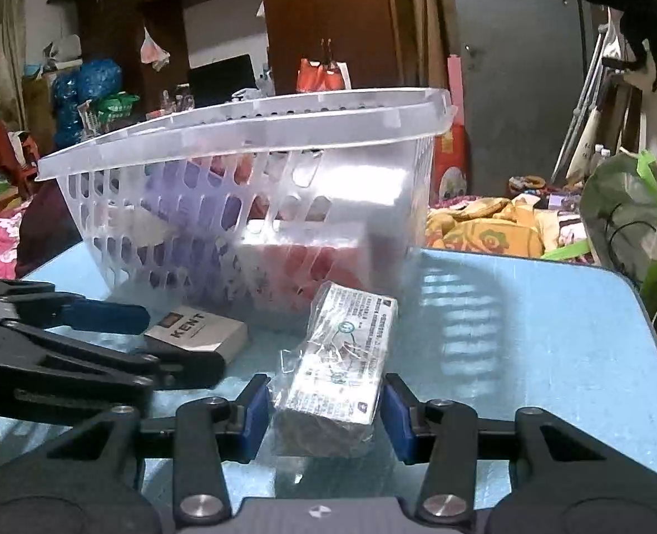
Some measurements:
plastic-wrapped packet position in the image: column 340, row 365
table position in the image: column 526, row 337
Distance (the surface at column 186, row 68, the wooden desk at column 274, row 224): can't see any wooden desk
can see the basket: yep
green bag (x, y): column 632, row 214
